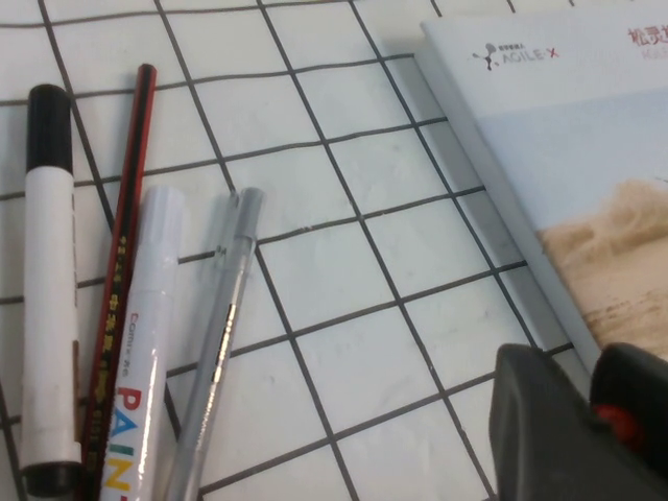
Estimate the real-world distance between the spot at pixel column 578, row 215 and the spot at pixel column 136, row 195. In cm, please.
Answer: 18.2 centimeters
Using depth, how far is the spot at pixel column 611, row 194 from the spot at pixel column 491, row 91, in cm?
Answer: 7.1 centimeters
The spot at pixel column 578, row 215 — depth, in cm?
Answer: 27.2 centimeters
